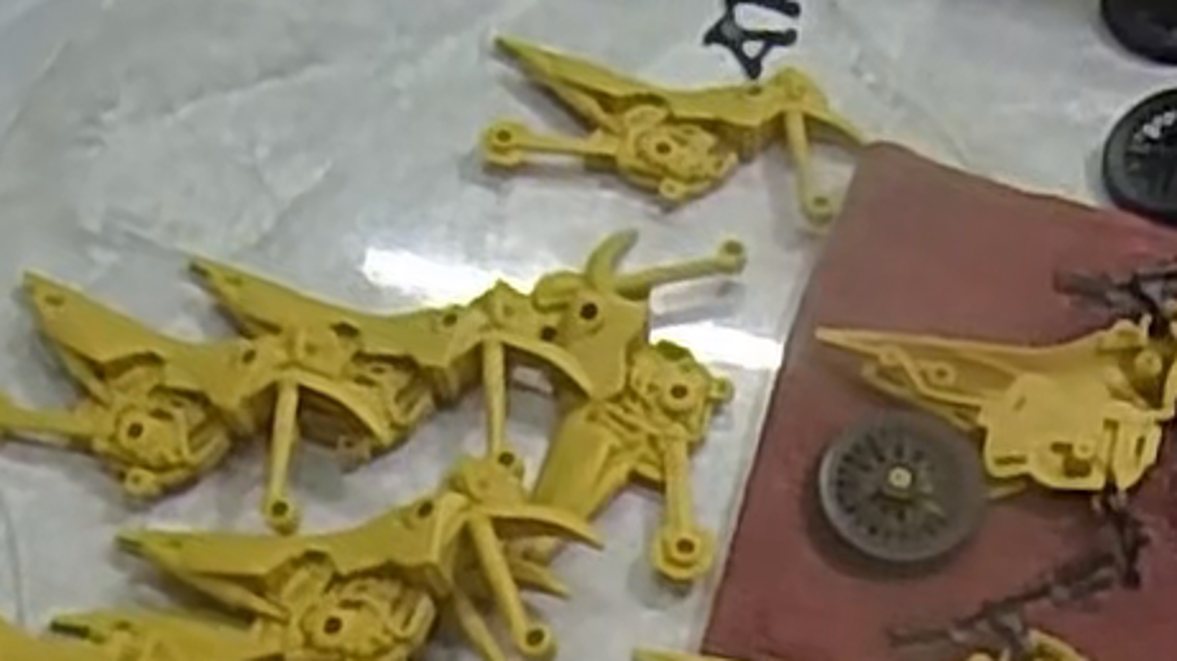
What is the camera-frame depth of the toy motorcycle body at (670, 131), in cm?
48.1
